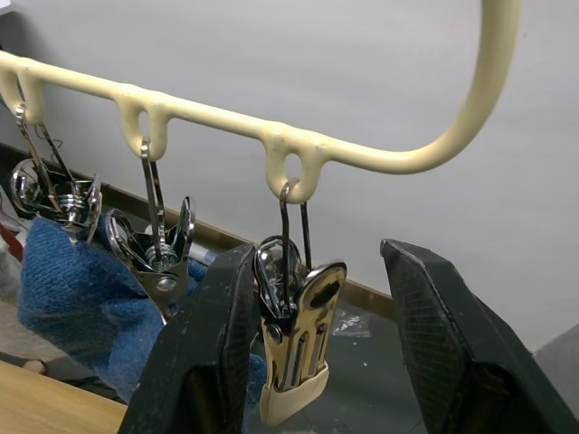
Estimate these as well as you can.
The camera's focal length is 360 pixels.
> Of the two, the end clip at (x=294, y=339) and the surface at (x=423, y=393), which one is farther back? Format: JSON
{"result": "end clip at (x=294, y=339)"}
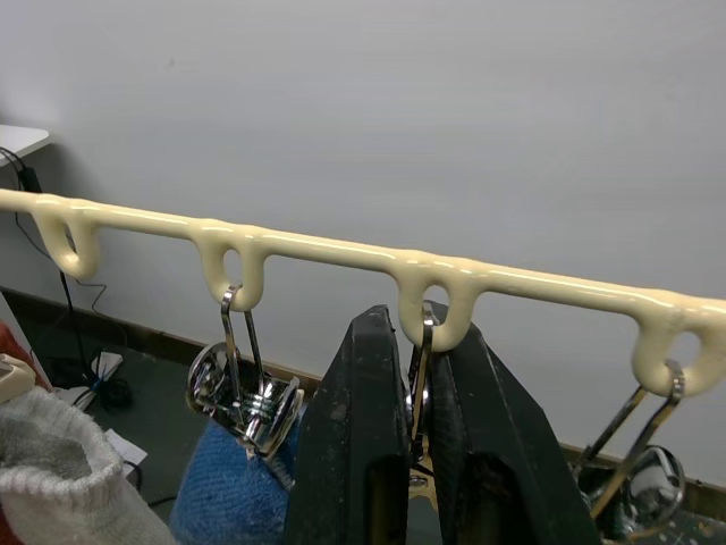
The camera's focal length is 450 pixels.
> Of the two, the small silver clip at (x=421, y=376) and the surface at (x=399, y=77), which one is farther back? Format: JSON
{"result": "surface at (x=399, y=77)"}
